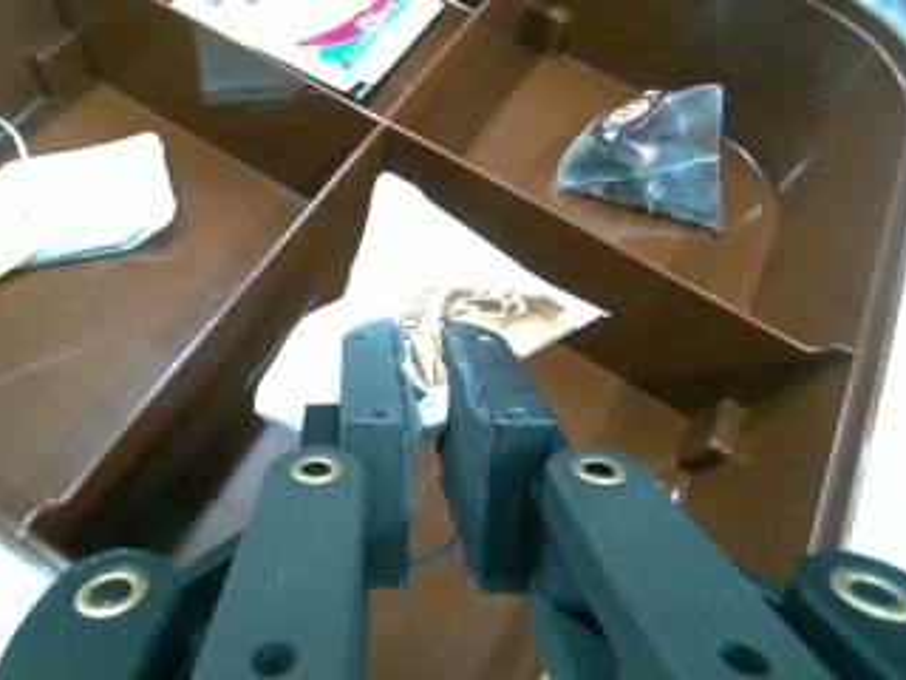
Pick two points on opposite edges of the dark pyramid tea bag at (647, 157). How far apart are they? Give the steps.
Real span ≈ 5.0 cm
Edge pixels: (564, 157), (720, 157)
Span in pixels = 720 - 564 = 156 px
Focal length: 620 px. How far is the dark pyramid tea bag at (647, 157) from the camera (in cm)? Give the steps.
Depth = focal length · real span / span in pixels = 620 · 5.0 / 156 = 19.9 cm
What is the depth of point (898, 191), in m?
0.160
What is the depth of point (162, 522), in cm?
15.7
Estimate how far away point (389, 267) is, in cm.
11.4
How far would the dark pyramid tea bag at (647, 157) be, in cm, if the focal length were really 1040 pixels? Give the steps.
Depth = focal length · real span / span in pixels = 1040 · 5.0 / 156 = 33.3 cm
